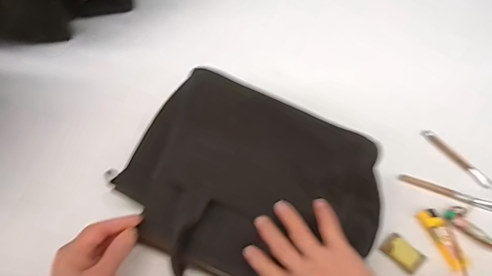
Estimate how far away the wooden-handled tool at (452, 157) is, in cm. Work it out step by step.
Edge pixels: (423, 130), (491, 187)
True span parallel to the image plane ≈ 12.2 cm
Apparent span = sqrt((491 - 423)^2 + (187 - 130)^2) = 89 px
Focal length ≈ 350 px
Distance from the camera = focal length * true span / apparent span = 350 * 12.2 / 89 = 48.0 cm
